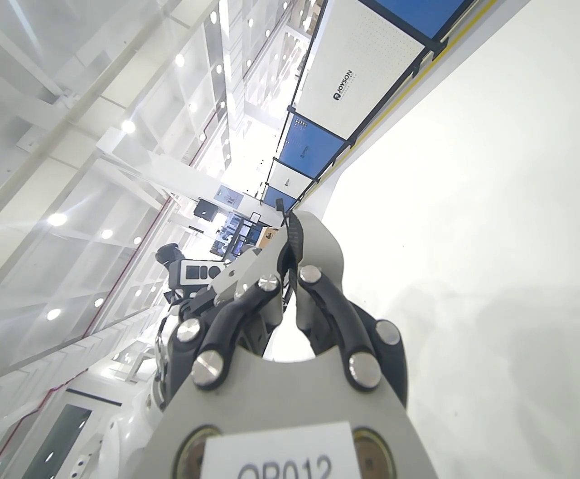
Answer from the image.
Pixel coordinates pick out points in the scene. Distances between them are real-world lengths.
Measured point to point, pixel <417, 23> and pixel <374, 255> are 2.434 metres apart.
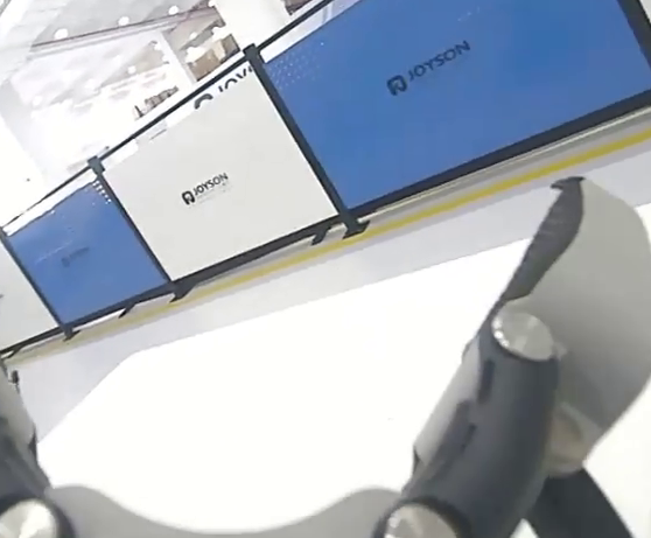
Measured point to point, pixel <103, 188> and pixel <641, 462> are 3.438 metres apart.
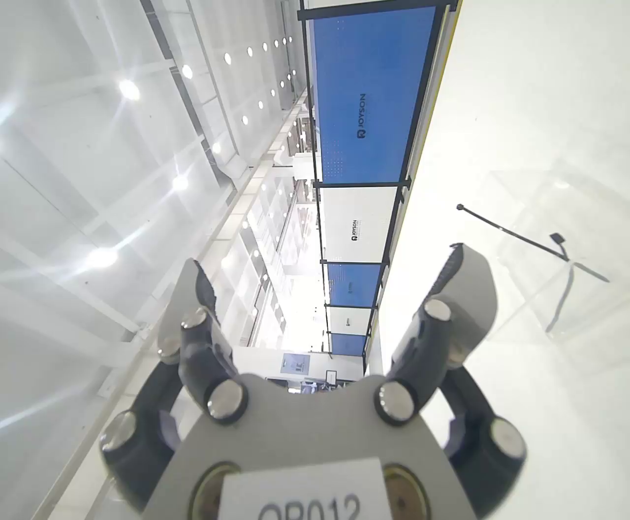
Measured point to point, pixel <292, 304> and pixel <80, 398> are 4.901 metres apart.
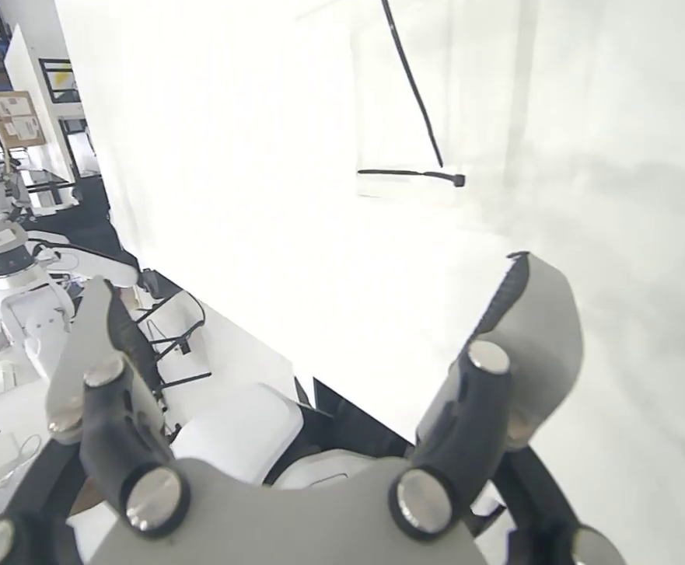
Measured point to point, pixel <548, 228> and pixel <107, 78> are 0.613 metres apart.
